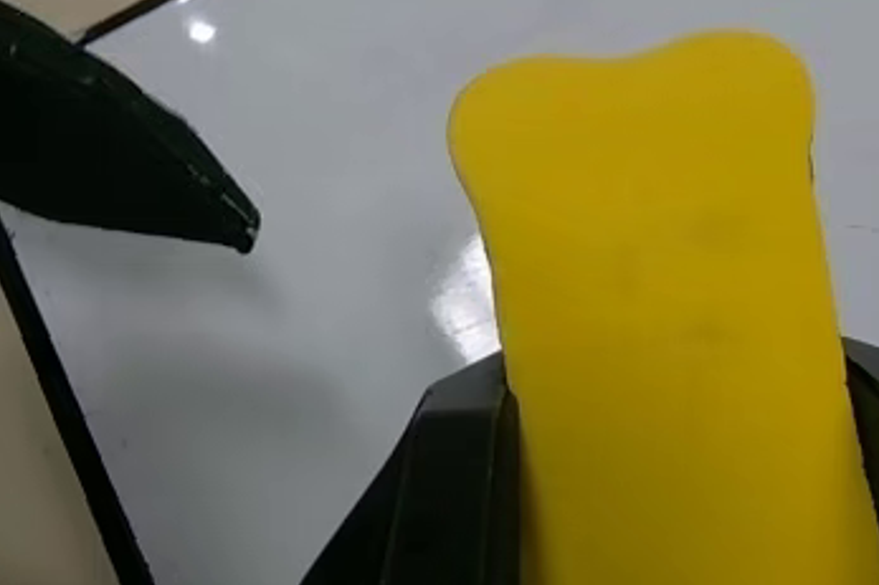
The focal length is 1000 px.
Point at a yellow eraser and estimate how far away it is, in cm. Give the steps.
Position in the image: (702, 573)
Endpoints: (520, 418), (844, 375)
Span in pixels = sqrt((844 - 520)^2 + (418 - 375)^2) = 327 px
Real span ≈ 2.7 cm
Depth = focal length * real span / span in pixels = 1000 * 2.7 / 327 = 8.3 cm
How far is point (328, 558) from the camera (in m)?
0.07
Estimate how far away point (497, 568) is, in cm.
6.7
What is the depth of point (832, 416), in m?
0.08
